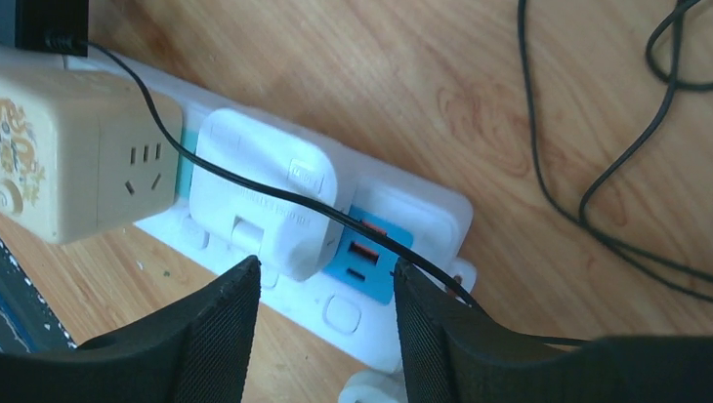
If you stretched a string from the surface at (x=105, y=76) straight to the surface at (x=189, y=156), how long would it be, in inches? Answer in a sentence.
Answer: Taking depth into account, the surface at (x=105, y=76) and the surface at (x=189, y=156) are 2.1 in apart.
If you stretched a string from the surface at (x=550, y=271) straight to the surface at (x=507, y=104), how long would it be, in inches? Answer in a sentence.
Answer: Taking depth into account, the surface at (x=550, y=271) and the surface at (x=507, y=104) are 2.7 in apart.
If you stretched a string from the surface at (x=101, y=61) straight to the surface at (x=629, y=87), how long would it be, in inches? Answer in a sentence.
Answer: Taking depth into account, the surface at (x=101, y=61) and the surface at (x=629, y=87) are 8.8 in apart.
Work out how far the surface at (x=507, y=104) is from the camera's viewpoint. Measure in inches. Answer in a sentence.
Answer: Seen from the camera, the surface at (x=507, y=104) lies at a depth of 6.3 in.
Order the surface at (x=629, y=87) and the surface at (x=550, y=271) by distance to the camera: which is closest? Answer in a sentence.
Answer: In the comparison between the surface at (x=629, y=87) and the surface at (x=550, y=271), the closer to the camera is the surface at (x=629, y=87).
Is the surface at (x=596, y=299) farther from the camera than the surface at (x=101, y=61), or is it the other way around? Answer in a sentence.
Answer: Between the surface at (x=596, y=299) and the surface at (x=101, y=61), the one lying at greater depth is the surface at (x=101, y=61).
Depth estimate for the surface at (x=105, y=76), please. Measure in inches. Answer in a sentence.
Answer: The camera sees the surface at (x=105, y=76) at a depth of 6.7 in.
